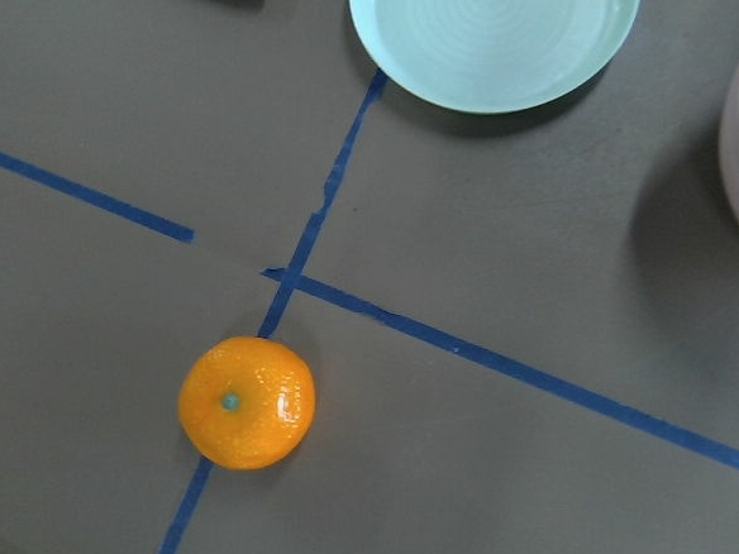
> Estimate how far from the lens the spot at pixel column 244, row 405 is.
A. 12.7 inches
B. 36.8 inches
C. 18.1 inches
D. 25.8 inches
A. 12.7 inches
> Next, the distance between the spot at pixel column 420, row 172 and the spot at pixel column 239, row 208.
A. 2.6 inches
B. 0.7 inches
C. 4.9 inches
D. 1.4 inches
C. 4.9 inches
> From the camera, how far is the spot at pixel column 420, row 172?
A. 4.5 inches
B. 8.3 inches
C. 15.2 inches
C. 15.2 inches
